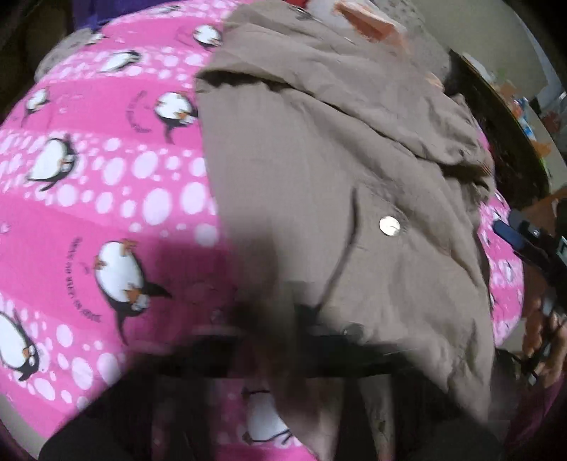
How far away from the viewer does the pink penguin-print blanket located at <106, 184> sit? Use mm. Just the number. 111
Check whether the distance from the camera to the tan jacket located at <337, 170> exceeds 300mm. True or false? False
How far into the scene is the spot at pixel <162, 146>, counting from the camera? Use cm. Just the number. 13.4
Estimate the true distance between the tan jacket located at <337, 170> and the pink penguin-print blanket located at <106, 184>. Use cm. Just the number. 16.0
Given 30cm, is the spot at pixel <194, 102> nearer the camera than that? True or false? True
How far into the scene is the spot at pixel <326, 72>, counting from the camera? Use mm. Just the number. 154
